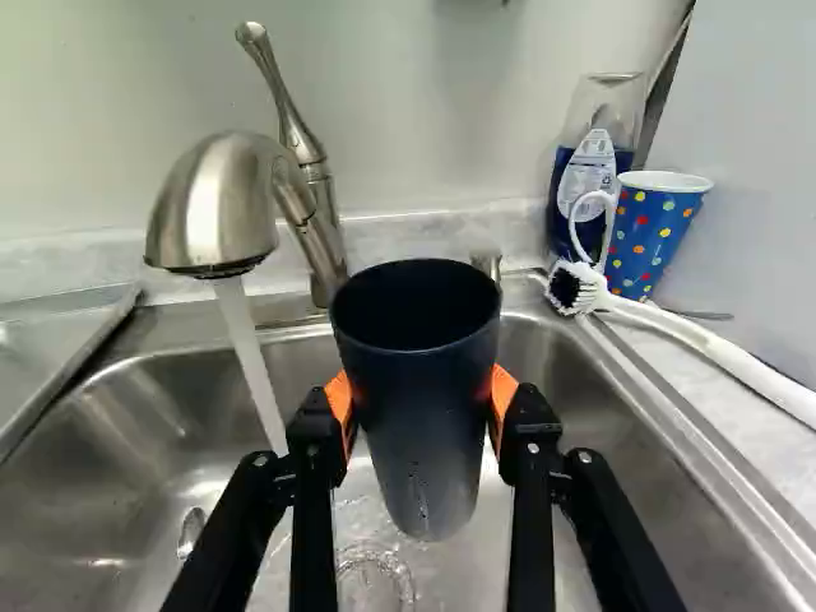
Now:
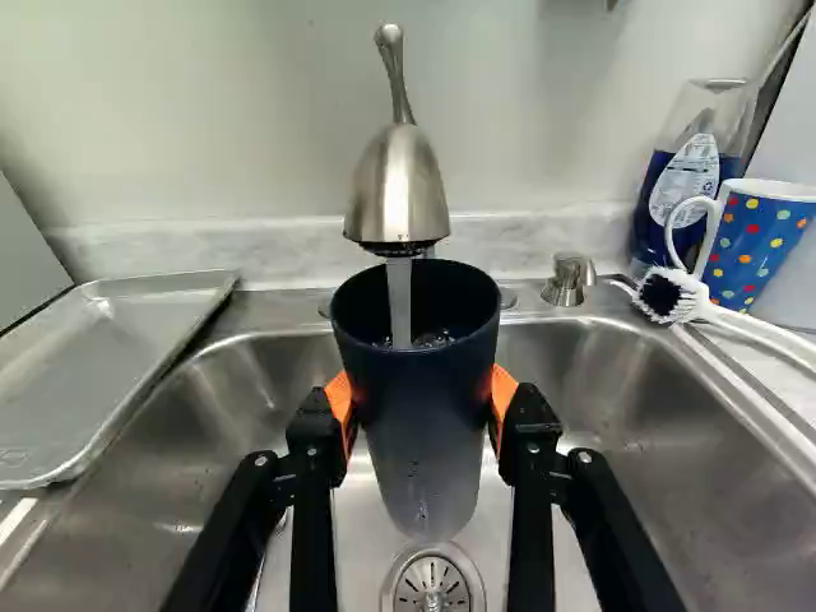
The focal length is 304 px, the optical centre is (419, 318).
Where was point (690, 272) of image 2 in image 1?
[594, 263]
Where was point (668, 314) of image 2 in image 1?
[572, 306]
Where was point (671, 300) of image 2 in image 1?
[573, 292]
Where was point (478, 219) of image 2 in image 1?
[396, 219]
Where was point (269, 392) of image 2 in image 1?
[178, 417]
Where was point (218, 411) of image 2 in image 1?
[118, 439]
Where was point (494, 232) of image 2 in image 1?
[414, 232]
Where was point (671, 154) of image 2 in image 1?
[572, 150]
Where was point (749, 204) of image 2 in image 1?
[637, 197]
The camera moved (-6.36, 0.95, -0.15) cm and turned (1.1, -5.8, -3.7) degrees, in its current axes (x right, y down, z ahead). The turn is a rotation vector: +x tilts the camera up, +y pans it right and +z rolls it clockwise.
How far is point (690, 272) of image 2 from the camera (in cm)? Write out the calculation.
Same point in image 1: (594, 263)
Lens distortion: small
With the camera's turn undone = (594, 263) rotated by (-1.1, 5.8, 3.7) degrees = (640, 279)
Disparity in x = 640 - 690 = -50 px
Pixels from centre = 640 - 419 = 221 px
Depth = (focal length × move right - pixels from centre × move ahead) / disparity = (304 × (-6.36) - 221 × (-0.15)) / (-50) = (-1933.44 - (-33.15)) / (-50) = -1900.29 / (-50) = 38.0 cm
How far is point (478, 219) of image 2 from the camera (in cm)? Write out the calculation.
Same point in image 1: (396, 219)
Lens distortion: small
With the camera's turn undone = (396, 219) rotated by (-1.1, 5.8, 3.7) degrees = (433, 225)
Disparity in x = 433 - 478 = -45 px
Pixels from centre = 433 - 419 = 14 px
Depth = (focal length × move right - pixels from centre × move ahead) / disparity = (304 × (-6.36) - 14 × (-0.15)) / (-45) = (-1933.44 - (-2.1)) / (-45) = -1931.34 / (-45) = 42.9 cm
